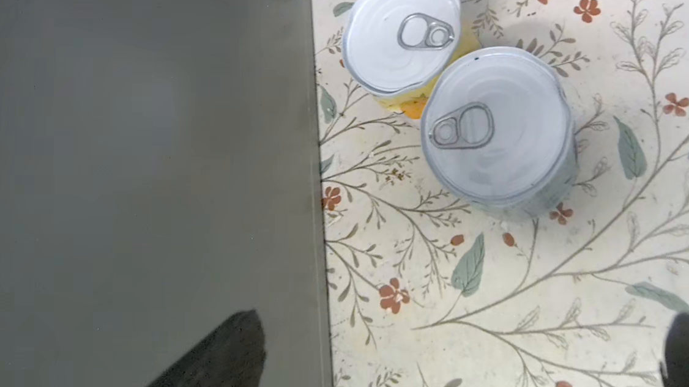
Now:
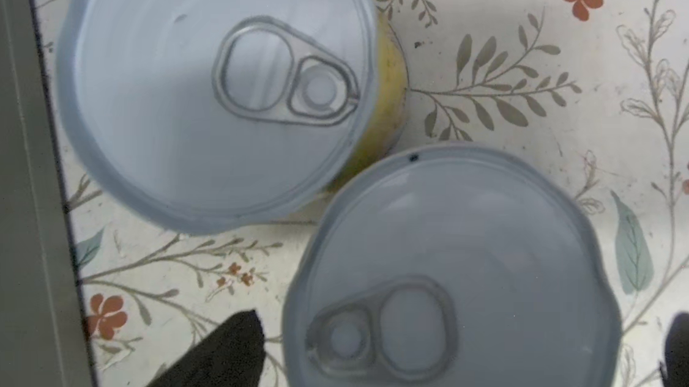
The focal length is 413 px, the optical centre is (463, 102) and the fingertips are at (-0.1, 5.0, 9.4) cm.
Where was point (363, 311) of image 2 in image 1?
[453, 119]
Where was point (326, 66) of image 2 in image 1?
[441, 27]
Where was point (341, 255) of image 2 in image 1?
[443, 96]
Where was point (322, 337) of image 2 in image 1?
[436, 132]
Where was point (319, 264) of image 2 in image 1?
[435, 101]
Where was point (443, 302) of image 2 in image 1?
[488, 112]
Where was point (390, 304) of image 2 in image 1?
[465, 115]
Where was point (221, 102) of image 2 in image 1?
[399, 44]
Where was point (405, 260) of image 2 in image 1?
[471, 97]
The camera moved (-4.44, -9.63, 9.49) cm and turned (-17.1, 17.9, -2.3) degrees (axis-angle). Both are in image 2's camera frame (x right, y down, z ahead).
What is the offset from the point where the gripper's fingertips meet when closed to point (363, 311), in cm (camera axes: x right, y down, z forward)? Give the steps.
Match in image 1: (453, 119)
Lens distortion: small
Corrected for the turn = (453, 119) rotated by (17.1, -17.9, 2.3) degrees = (317, -14)
Parallax in y = -14 - 311 = -325 px
Pixels from centre = -14 - 102 = -116 px
Depth = (focal length * move down - pixels from centre * move ahead) / parallax = (413 * (-9.63) - (-116) * 9.49) / (-325) = (-3977.19 - (-1100.84)) / (-325) = -2876.35 / (-325) = 8.9 cm
Right of the camera ≈ -2.2 cm
Down from the camera ≈ 4.2 cm
From the fingertips = (right, down, depth) - fingertips = (-2.2, 4.2, 8.9) - (-0.1, 5.0, 9.4) = (-2.1, -0.8, -0.5) cm
Between the fingers? maybe
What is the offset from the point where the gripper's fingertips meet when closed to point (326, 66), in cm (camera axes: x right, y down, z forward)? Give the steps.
Match in image 1: (441, 27)
Lens distortion: small
Corrected for the turn = (441, 27) rotated by (17.1, -17.9, 2.3) degrees = (300, -128)
Parallax in y = -128 - 66 = -194 px
Pixels from centre = -128 - 102 = -230 px
Depth = (focal length * move down - pixels from centre * move ahead) / parallax = (413 * (-9.63) - (-230) * 9.49) / (-194) = (-3977.19 - (-2182.7)) / (-194) = -1794.49 / (-194) = 9.2 cm
Right of the camera = (x - centre x) * depth / focal length = (326 - 463) * 9.2 / 413 = -3.1 cm
Down from the camera = (y - centre y) * depth / focal length = (66 - 102) * 9.2 / 413 = -0.8 cm
From the fingertips = (right, down, depth) - fingertips = (-3.1, -0.8, 9.2) - (-0.1, 5.0, 9.4) = (-3.0, -5.8, -0.2) cm
Between the fingers? no
